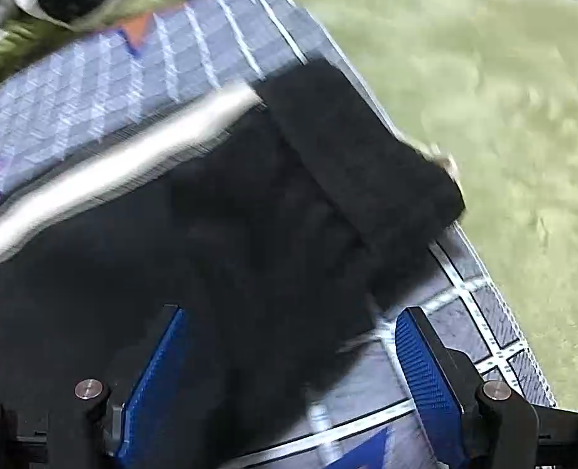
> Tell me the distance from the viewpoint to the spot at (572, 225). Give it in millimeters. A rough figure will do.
188 millimeters
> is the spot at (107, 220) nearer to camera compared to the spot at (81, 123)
Yes
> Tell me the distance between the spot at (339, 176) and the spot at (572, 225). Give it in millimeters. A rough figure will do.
149 millimeters
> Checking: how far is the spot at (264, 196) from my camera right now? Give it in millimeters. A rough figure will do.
189 millimeters
